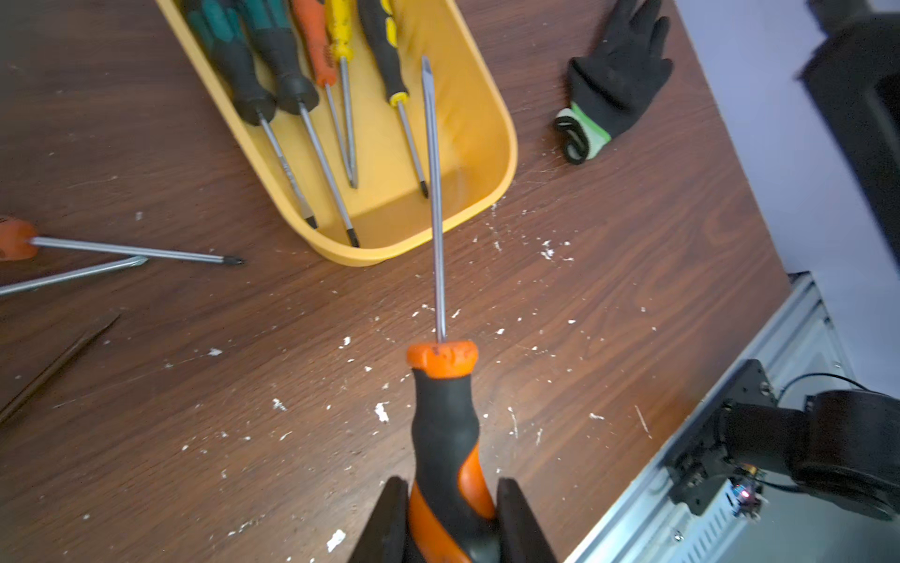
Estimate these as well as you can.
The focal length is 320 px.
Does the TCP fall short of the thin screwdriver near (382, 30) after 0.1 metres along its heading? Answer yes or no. yes
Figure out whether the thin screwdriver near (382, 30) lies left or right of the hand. left
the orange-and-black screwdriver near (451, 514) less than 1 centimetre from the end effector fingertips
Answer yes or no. no
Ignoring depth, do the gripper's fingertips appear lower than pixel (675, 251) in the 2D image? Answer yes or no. yes
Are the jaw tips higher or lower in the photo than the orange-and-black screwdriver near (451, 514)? higher
